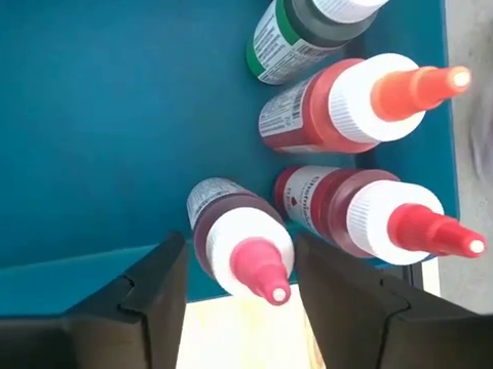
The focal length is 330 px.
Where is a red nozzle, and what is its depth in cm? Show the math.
Pixel: (257, 264)
Opposite edges: (249, 286), (281, 254)
Apparent size = sqrt((281 - 249)**2 + (286 - 254)**2) = 45 px
True size ~ 1.2 cm
Distance = focal length * true size / apparent size = 330 * 1.2 / 45 = 8.8 cm
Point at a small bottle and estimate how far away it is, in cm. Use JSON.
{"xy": [241, 239], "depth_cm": 9.7}
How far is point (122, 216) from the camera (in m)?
0.193
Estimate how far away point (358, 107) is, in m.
0.102
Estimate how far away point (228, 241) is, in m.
0.098
